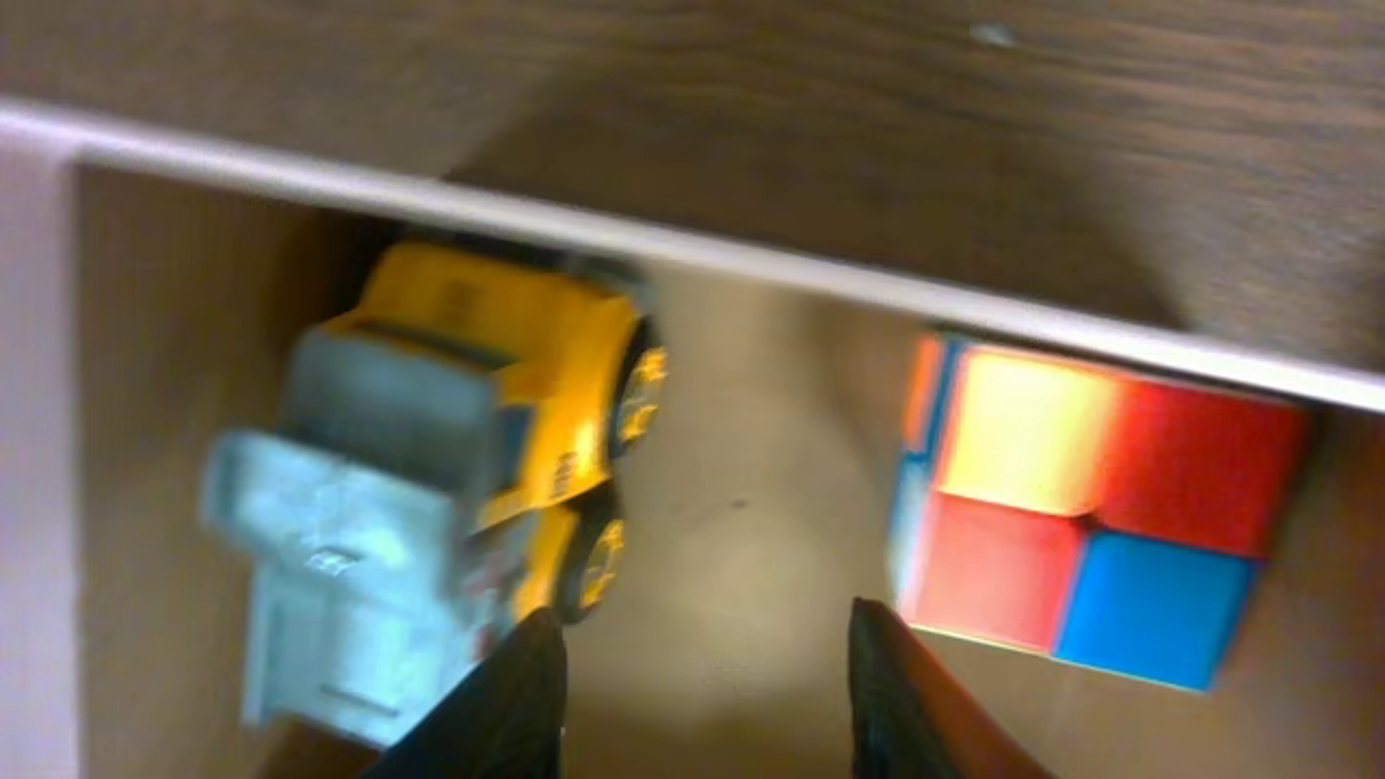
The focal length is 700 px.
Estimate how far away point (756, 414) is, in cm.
17.3
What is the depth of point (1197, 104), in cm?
14.4
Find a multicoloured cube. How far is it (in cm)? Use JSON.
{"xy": [1093, 474], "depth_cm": 11.2}
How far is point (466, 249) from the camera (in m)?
0.139
